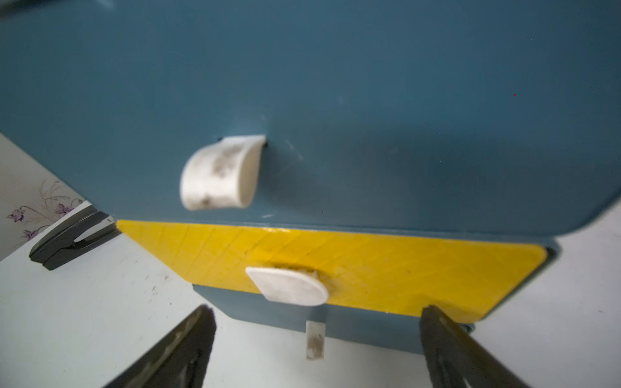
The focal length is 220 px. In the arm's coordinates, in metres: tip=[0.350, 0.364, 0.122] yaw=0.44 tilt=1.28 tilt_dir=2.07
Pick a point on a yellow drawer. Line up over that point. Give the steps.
Yellow drawer: pixel (386, 265)
Going straight down, the gripper lands at: (337, 370)
Offset right in the image ~ 0.032 m
Offset up in the image ~ 0.010 m
Image right, in the arm's axes = (cos(yaw), sin(yaw)) = (cos(0.44), sin(0.44)) = (0.905, 0.426)
Image up, in the arm's axes = (-sin(yaw), cos(yaw)) = (-0.426, 0.905)
Move = offset right * image right + offset up * image up = 0.032 * (0.905, 0.426) + 0.010 * (-0.426, 0.905) = (0.025, 0.023) m
Target = tip + move = (0.350, 0.364) + (0.025, 0.023) = (0.375, 0.387) m
Length of the move = sqrt(0.025**2 + 0.023**2) = 0.034 m
Already lined up (within 0.02 m)? 0.034 >= 0.02, so no
